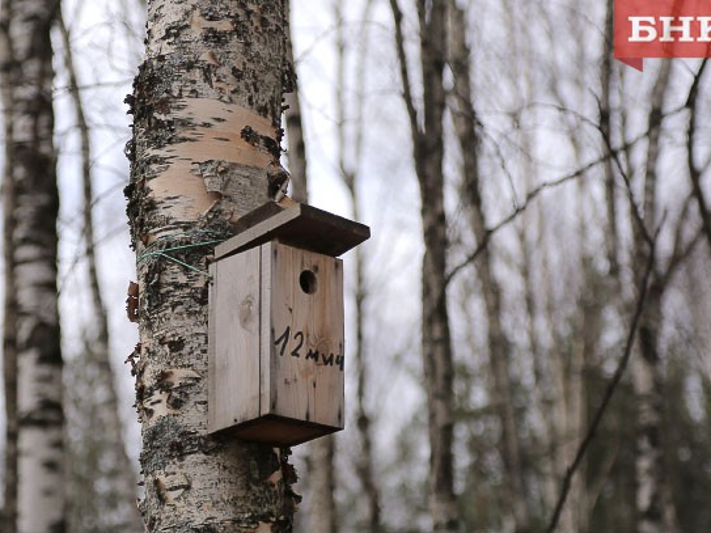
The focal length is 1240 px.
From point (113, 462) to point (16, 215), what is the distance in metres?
13.5

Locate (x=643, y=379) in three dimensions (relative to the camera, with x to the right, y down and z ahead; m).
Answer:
(2.18, 0.85, 9.38)

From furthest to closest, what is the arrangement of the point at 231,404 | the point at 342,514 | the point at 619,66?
the point at 342,514
the point at 619,66
the point at 231,404

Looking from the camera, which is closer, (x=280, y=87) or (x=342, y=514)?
(x=280, y=87)

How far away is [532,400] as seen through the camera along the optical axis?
20743 millimetres

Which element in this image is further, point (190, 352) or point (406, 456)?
point (406, 456)

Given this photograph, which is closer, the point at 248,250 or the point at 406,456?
the point at 248,250

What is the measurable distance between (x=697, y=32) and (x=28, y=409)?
12.7 ft

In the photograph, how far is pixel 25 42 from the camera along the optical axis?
6541mm

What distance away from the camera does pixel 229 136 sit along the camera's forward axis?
318cm

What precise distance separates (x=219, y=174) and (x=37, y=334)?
305 centimetres

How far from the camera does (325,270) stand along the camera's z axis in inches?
127

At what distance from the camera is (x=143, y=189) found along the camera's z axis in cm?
318

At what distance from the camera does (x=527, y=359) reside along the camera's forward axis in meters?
20.4

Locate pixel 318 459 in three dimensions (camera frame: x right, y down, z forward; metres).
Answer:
(-0.22, 1.16, 7.42)

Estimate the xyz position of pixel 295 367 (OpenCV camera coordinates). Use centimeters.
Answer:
(-15, 25, 303)

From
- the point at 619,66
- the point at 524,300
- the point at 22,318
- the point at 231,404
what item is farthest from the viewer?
the point at 524,300

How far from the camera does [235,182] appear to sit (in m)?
3.16

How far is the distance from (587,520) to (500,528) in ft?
8.17

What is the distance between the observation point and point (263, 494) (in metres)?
2.95

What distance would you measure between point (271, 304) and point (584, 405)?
16659mm

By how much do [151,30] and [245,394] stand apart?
1.06 meters

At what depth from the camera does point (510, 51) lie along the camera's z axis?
13.9 metres
